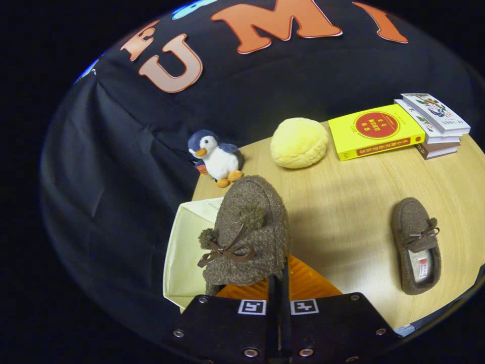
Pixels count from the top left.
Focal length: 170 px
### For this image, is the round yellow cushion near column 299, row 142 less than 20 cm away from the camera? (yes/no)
No.

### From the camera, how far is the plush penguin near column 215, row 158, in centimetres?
I'd say 52.4 cm.

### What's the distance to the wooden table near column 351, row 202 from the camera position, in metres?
Roughly 0.315 m.

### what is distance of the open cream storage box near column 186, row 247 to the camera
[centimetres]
Around 34.1 cm.

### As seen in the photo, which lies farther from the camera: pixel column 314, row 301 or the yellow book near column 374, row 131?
The yellow book near column 374, row 131 sits farther back.

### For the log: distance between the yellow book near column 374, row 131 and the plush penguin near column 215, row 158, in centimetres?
Close to 48.1 cm.

